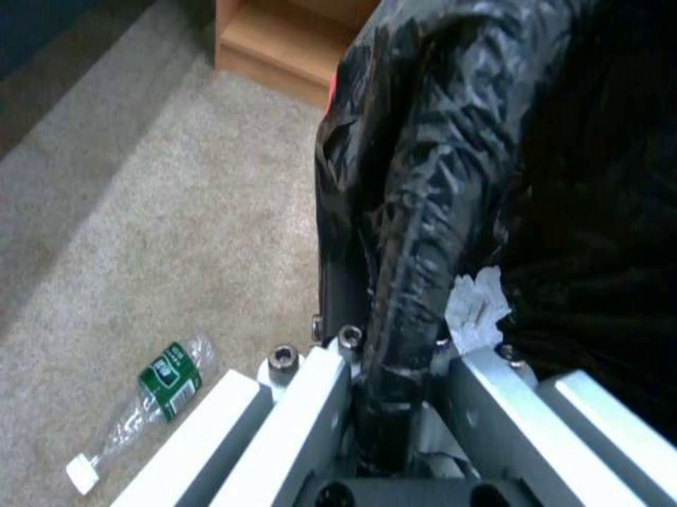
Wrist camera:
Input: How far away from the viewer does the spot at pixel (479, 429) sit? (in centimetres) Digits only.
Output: 9.8
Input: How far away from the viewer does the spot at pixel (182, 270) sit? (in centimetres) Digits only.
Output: 56.0
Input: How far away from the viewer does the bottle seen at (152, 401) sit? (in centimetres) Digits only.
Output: 41.2
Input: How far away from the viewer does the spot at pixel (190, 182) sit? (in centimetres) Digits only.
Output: 65.3
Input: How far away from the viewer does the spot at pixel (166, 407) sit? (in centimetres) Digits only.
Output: 41.7
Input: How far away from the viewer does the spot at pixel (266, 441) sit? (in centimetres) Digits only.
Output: 8.2
